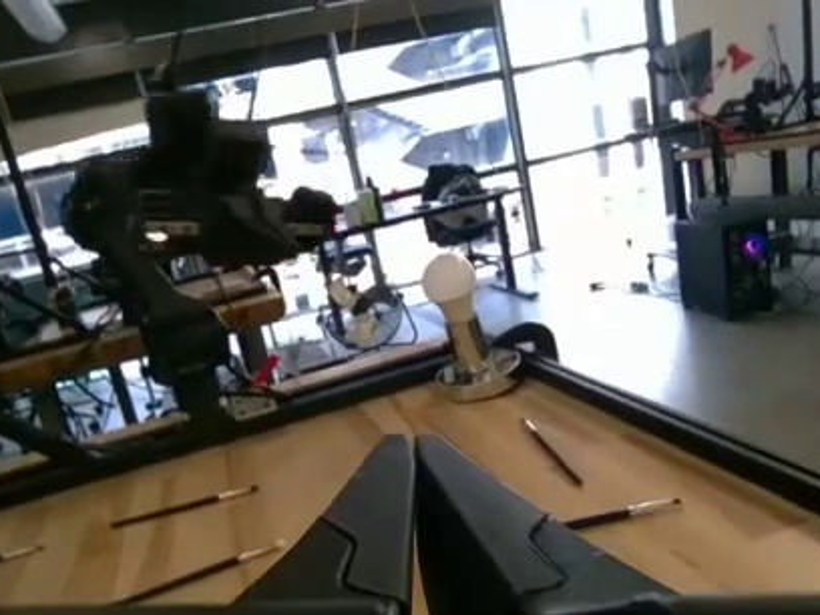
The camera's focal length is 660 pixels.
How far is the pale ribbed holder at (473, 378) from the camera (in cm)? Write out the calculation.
Physical size: about 15.3 cm
Opposite edges: (462, 257), (482, 398)
Apparent size = sqrt((482 - 462)^2 + (398 - 257)^2) = 142 px
Distance from the camera = focal length * physical size / apparent size = 660 * 15.3 / 142 = 71.1 cm
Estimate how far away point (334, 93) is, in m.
4.575
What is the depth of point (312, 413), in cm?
77.8
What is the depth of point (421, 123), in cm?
471.3
